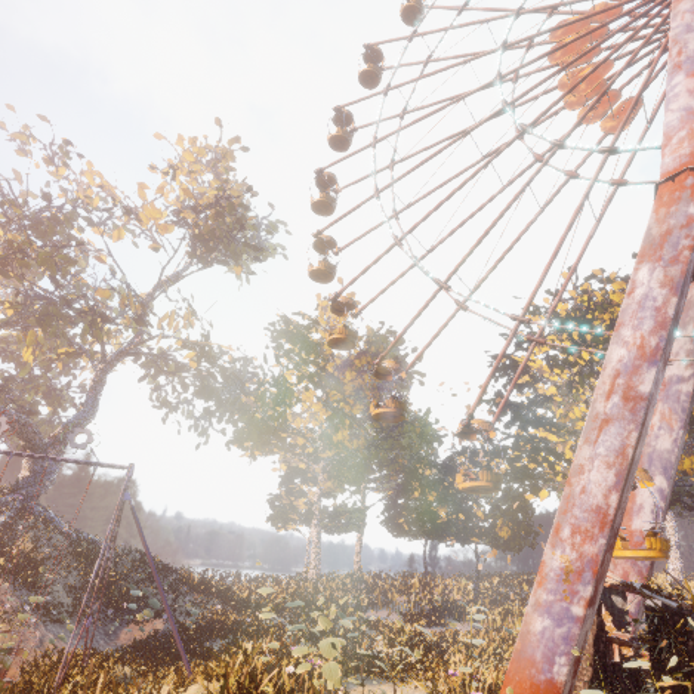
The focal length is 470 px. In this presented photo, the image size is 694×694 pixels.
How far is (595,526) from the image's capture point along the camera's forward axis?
434 inches

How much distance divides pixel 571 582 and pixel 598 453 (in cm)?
316

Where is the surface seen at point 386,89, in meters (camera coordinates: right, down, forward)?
(2.65, -16.34, 30.68)

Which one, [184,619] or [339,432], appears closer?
[184,619]

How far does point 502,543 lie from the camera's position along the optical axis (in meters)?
34.8

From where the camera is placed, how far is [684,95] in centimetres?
1548

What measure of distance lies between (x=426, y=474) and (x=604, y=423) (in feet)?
128

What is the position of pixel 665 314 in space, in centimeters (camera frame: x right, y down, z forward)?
(864, -85, 1248)

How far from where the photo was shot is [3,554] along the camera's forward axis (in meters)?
21.7

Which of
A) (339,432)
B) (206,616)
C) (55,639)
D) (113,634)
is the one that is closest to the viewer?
(55,639)

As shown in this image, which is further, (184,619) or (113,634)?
(184,619)

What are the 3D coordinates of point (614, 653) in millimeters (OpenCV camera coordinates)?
(8285, 9476, 13943)

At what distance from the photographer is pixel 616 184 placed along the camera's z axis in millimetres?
20278

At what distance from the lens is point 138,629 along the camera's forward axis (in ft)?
70.3

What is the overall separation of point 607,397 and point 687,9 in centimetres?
1582

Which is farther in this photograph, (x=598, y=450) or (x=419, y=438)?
(x=419, y=438)

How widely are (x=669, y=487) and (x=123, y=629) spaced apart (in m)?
24.1

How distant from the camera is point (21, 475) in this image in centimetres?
2854

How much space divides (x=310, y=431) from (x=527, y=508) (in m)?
29.6

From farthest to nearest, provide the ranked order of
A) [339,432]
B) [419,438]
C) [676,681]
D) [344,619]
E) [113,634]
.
[419,438]
[339,432]
[113,634]
[344,619]
[676,681]

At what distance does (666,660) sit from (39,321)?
3226 centimetres

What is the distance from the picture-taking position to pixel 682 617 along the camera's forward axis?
11128 millimetres

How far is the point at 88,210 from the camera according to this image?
1297 inches
